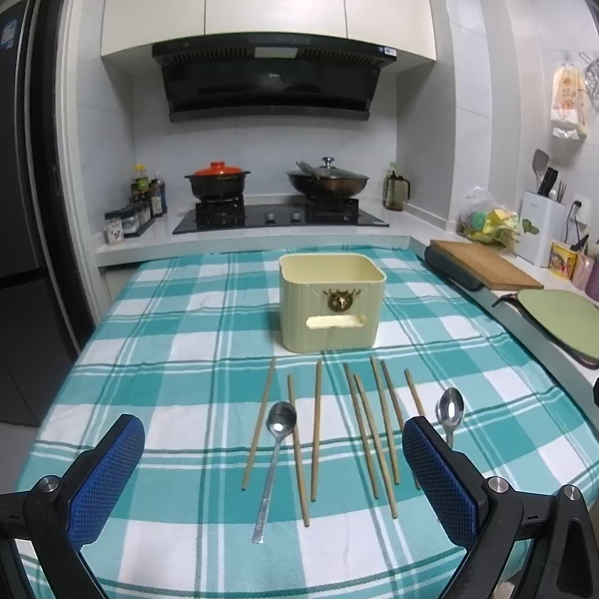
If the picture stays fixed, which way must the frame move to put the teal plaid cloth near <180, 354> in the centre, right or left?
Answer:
left
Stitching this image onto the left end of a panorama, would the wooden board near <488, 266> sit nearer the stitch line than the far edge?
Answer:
yes
